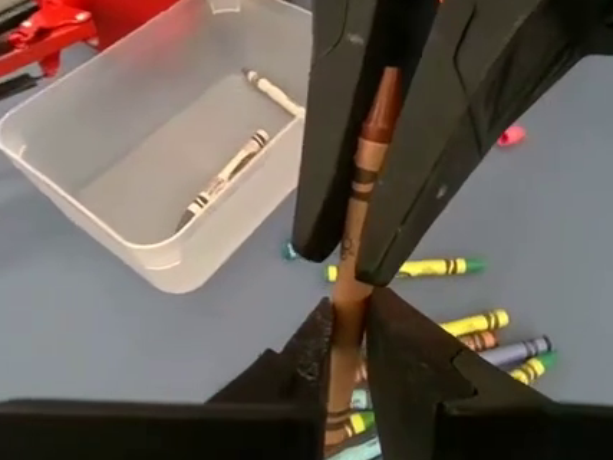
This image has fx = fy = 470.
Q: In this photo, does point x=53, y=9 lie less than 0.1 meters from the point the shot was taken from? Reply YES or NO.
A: NO.
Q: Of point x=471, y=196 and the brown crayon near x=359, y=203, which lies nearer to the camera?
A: The brown crayon near x=359, y=203.
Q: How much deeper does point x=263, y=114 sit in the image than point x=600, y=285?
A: 0.068 meters.
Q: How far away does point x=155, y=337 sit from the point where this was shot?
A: 0.241 meters.
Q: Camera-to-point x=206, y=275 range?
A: 0.253 meters.
